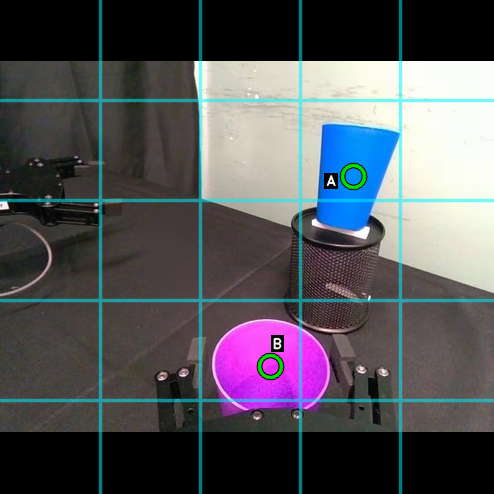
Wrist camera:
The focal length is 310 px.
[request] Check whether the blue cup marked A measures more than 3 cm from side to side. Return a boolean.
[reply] true
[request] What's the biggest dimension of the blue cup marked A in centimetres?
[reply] approximately 8.7 cm
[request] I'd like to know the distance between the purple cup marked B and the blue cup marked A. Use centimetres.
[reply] approximately 15.8 cm
